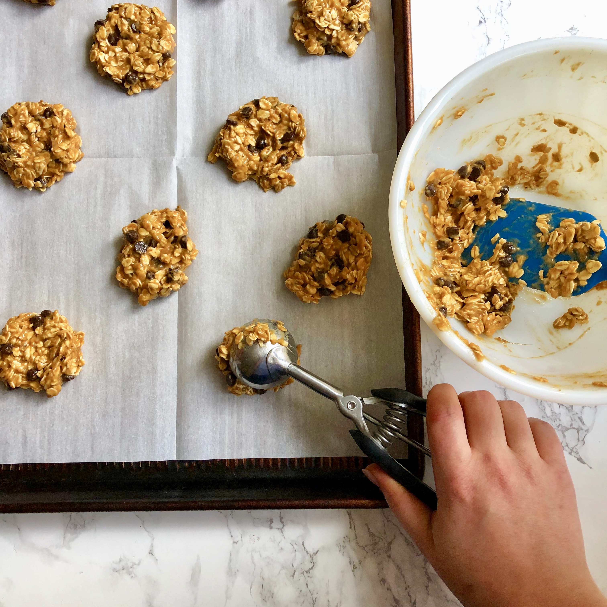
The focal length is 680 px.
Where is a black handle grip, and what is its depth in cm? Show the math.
Position in the image: (396, 468)
Opposite edges: (351, 430), (436, 505)
Apparent size = √((436 − 351)² + (505 − 430)²) = 113 px
Real size ≈ 6.9 cm
Depth = focal length × real size ÷ apparent size = 680 × 6.9 ÷ 113 = 41.5 cm
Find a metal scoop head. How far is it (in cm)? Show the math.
Position in the image: (263, 359)
Opposite edges: (238, 378), (292, 337)
Apparent size = √((292 − 238)² + (378 − 337)²) = 68 px
Real size ≈ 4.4 cm
Depth = focal length × real size ÷ apparent size = 680 × 4.4 ÷ 68 = 44.0 cm
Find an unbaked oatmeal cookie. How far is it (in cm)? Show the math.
Position in the image: (156, 254)
Opposite edges: (139, 302), (178, 206)
Apparent size = √((178 − 139)² + (302 − 206)²) = 104 px
Real size ≈ 7.1 cm
Depth = focal length × real size ÷ apparent size = 680 × 7.1 ÷ 104 = 46.4 cm
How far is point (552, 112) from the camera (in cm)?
46.2
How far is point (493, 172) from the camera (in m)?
0.474
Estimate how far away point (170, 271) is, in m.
0.464
